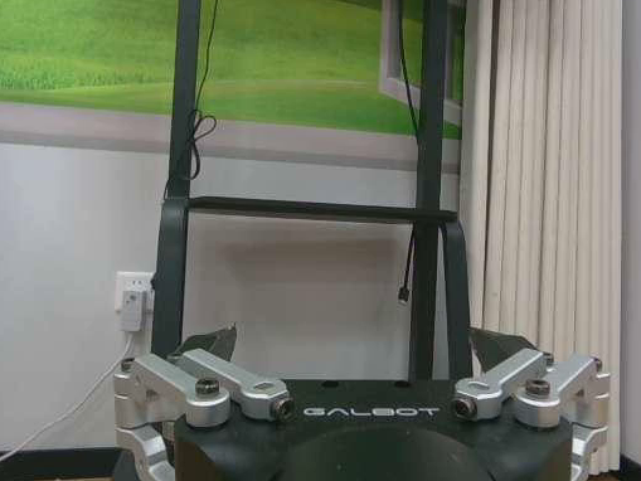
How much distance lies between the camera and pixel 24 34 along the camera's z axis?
1.014 m

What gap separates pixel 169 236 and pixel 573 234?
86.4 cm

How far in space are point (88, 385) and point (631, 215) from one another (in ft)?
4.165

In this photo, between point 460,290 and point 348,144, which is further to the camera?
point 348,144

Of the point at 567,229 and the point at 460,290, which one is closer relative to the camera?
the point at 460,290

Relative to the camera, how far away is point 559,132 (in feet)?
3.556

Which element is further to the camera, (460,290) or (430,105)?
(430,105)

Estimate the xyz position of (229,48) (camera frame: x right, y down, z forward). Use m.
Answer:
(-0.203, -0.429, 1.091)

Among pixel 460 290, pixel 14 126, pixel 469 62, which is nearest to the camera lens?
pixel 460 290

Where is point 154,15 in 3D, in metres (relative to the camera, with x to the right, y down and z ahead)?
(-0.362, -0.489, 1.059)

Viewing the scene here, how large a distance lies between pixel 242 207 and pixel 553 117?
738 mm

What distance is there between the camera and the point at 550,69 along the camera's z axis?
1079 millimetres

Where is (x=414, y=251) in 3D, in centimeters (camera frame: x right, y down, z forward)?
(20.8, 2.4, 108.6)

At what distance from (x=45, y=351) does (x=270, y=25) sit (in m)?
0.858

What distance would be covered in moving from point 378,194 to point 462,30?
1.490ft

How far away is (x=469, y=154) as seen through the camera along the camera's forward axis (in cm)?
110.2

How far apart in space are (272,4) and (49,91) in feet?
1.692

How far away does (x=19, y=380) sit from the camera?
104.0 centimetres

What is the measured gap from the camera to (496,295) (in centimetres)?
106.7

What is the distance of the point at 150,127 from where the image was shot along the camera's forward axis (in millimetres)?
1067

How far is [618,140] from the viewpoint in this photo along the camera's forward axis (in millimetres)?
1110

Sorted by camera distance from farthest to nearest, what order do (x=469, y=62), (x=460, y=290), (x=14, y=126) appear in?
(x=469, y=62), (x=14, y=126), (x=460, y=290)

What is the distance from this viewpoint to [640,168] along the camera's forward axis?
1097 mm
